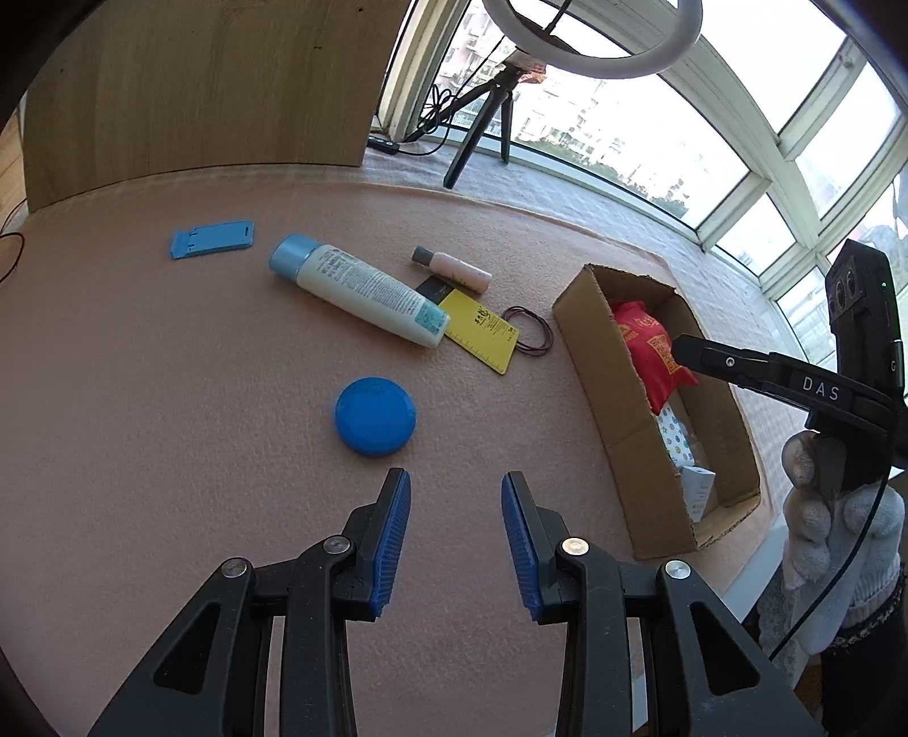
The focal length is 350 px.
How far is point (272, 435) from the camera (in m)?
0.188
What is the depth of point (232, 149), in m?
0.274
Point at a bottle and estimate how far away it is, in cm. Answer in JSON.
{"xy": [323, 270], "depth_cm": 22.4}
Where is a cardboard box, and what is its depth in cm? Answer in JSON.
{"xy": [647, 479], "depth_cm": 22.5}
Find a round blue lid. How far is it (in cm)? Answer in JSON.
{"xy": [373, 413], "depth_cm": 20.4}
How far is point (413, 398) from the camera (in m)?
0.234
